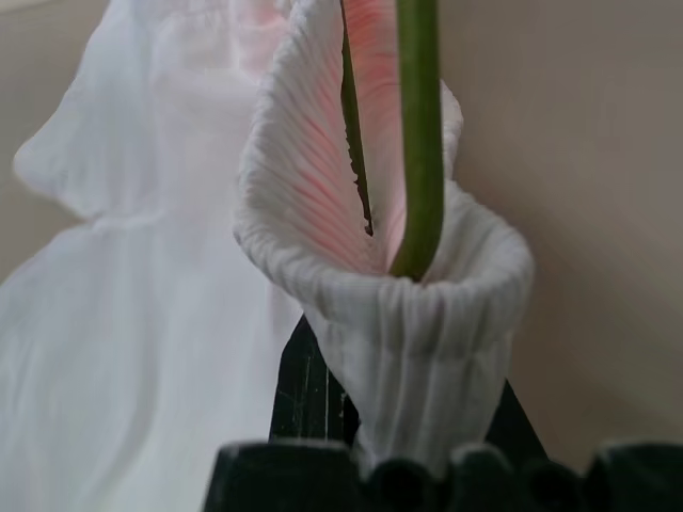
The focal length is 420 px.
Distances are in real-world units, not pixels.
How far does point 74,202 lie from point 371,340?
0.264 metres

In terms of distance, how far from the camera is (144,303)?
0.229 m

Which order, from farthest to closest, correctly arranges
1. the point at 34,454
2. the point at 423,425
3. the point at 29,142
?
the point at 29,142 → the point at 34,454 → the point at 423,425

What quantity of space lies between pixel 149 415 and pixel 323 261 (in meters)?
0.168

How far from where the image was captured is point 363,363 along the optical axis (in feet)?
0.286

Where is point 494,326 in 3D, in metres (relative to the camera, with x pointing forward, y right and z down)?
(0.087, 0.033, 0.015)

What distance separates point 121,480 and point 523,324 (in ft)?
0.662

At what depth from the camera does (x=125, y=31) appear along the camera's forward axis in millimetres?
315

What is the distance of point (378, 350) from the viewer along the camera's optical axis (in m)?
0.086

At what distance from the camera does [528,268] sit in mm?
96

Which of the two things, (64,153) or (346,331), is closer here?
(346,331)

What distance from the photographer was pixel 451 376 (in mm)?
85

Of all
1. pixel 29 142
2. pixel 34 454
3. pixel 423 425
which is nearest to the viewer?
pixel 423 425

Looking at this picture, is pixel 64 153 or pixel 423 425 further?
pixel 64 153

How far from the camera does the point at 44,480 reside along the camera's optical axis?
0.221 m

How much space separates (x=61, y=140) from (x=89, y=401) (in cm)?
19.2

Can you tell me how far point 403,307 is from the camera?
0.081 metres

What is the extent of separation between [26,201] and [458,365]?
0.327m

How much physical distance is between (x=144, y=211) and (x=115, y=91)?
10.8 centimetres

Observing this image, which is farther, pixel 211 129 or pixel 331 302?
pixel 211 129

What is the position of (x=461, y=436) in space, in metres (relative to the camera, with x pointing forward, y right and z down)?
(0.082, 0.024, 0.036)

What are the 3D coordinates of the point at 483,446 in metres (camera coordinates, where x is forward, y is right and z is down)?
(0.062, 0.022, 0.028)

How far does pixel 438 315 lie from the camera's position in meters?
0.082
